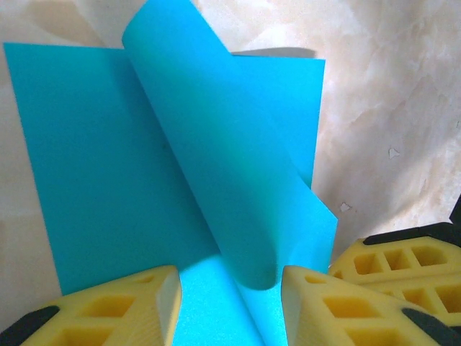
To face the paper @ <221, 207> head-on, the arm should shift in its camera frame up.
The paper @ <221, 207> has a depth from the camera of eight centimetres.
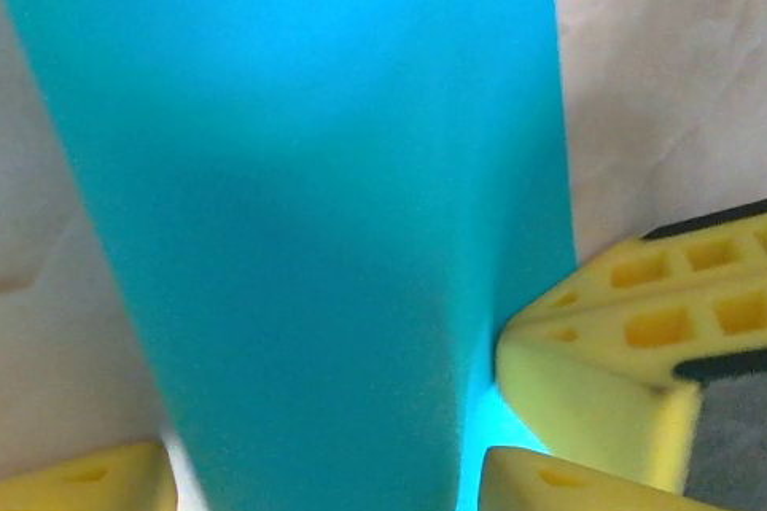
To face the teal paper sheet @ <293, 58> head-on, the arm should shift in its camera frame up.
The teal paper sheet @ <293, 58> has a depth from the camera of nine centimetres.
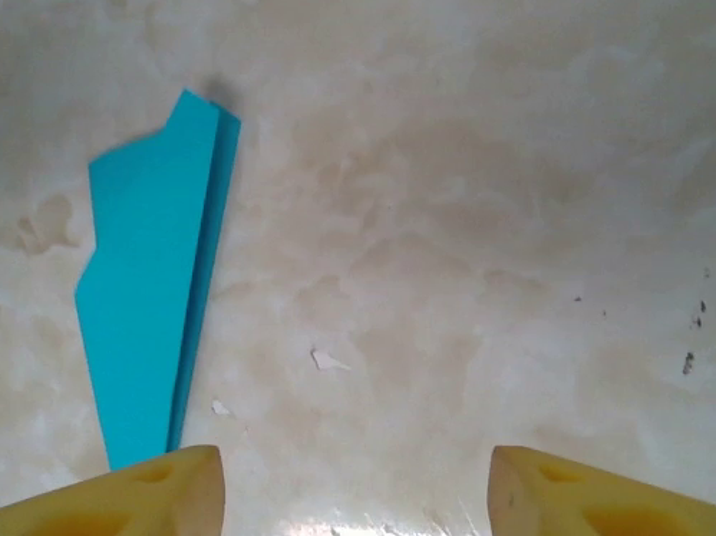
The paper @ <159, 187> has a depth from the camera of twenty-two centimetres.
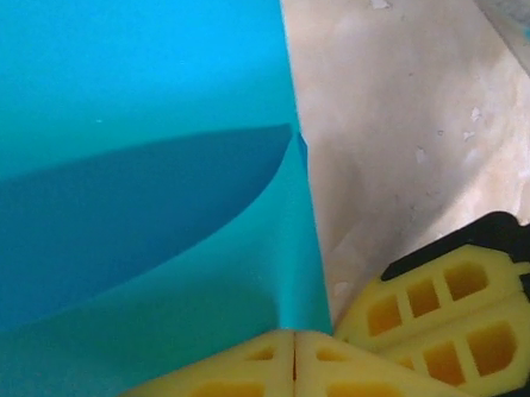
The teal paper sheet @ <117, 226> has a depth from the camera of seven centimetres.
